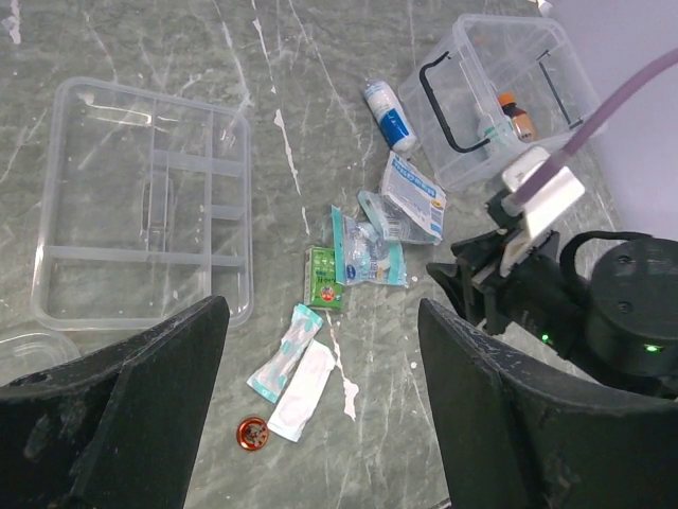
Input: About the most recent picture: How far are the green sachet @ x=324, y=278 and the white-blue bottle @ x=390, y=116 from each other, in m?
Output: 0.217 m or so.
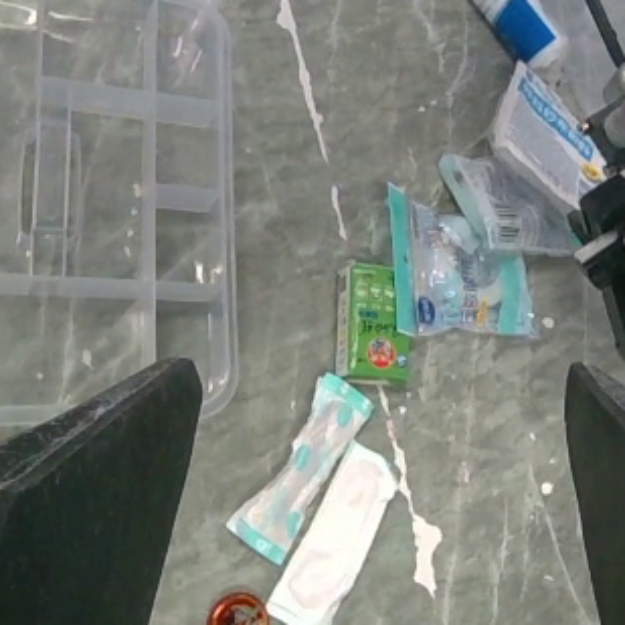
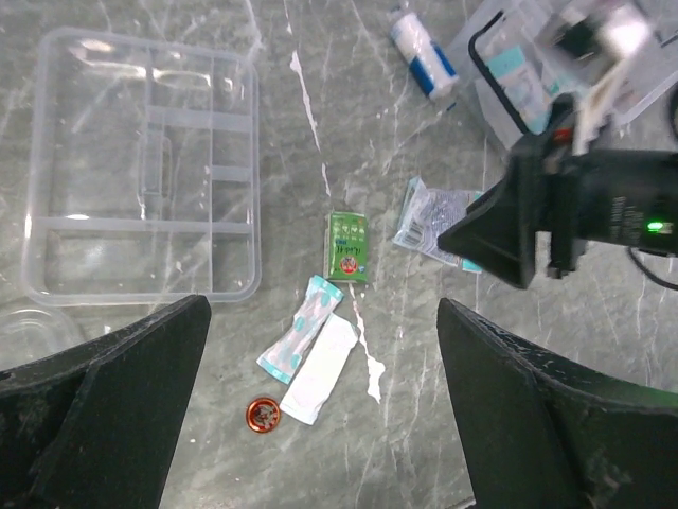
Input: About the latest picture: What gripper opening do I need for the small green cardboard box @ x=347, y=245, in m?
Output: It's about 0.034 m across.
